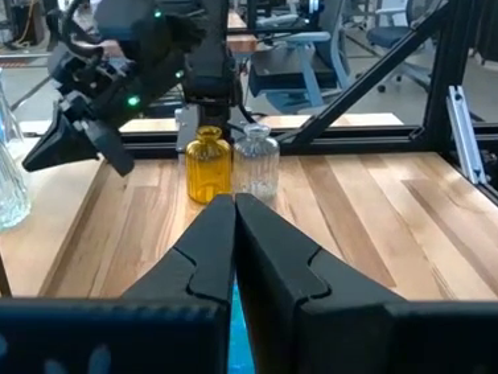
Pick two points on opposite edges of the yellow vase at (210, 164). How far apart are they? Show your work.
Physical span ≈ 5.8 cm
Edges: (186, 164), (230, 164)
Span in the image = 230 − 186 = 44 px
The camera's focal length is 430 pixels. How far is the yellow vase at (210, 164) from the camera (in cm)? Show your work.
Depth = focal length × physical span / span in the image = 430 × 5.8 / 44 = 56.7 cm
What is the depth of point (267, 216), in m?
0.089
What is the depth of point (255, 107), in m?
2.110
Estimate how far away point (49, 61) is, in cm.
44.6
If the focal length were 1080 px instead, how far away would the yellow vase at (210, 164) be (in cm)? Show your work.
Depth = focal length × physical span / span in the image = 1080 × 5.8 / 44 = 142.4 cm
